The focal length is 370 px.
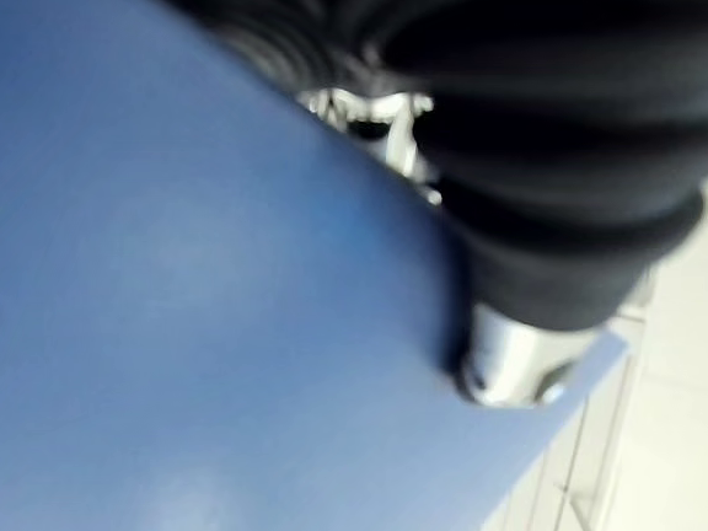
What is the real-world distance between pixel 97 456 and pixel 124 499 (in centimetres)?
1.4

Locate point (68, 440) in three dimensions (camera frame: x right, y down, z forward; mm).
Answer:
(-56, 35, 72)

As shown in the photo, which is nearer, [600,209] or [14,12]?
[14,12]

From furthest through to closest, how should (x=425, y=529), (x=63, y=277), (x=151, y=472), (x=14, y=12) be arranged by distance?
(x=425, y=529) > (x=151, y=472) > (x=63, y=277) > (x=14, y=12)

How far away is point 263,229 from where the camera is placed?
0.087 meters

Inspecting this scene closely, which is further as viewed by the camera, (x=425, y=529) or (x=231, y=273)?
(x=425, y=529)

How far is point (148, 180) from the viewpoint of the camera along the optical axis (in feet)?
0.228

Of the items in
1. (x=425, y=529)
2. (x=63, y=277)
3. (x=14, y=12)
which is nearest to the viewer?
(x=14, y=12)

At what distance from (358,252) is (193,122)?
2.04 inches

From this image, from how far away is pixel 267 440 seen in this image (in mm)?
116

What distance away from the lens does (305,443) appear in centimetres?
12.9

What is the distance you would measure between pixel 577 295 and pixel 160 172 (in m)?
0.107

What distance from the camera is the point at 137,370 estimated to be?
7.7 centimetres

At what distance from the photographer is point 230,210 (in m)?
0.081

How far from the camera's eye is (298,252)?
97mm

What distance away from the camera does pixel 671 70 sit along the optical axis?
0.204 ft

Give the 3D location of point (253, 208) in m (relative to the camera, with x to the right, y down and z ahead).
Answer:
(-0.022, -0.013, 0.083)

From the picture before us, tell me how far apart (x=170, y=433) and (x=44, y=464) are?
0.075 feet

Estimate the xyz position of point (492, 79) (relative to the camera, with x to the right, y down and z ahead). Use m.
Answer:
(0.028, -0.037, 0.075)

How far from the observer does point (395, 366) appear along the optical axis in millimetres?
138

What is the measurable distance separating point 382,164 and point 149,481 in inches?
3.55

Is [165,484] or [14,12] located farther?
[165,484]
